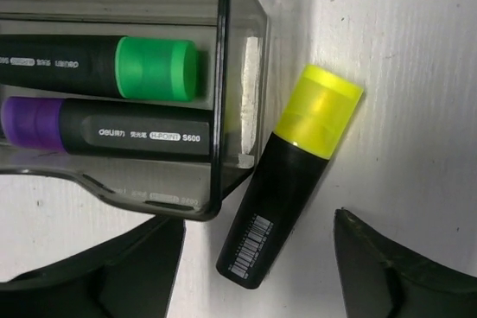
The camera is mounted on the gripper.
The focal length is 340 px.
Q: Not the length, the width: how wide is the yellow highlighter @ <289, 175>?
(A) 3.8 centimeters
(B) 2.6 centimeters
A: B
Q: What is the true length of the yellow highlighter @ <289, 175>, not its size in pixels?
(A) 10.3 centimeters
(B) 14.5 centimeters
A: A
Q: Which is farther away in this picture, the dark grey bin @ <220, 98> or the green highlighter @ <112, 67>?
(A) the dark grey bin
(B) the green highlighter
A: B
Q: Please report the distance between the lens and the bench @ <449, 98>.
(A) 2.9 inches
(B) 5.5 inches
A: B
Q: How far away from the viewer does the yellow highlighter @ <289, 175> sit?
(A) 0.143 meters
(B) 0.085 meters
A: A
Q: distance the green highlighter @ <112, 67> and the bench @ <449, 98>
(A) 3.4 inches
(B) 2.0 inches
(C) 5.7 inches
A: C
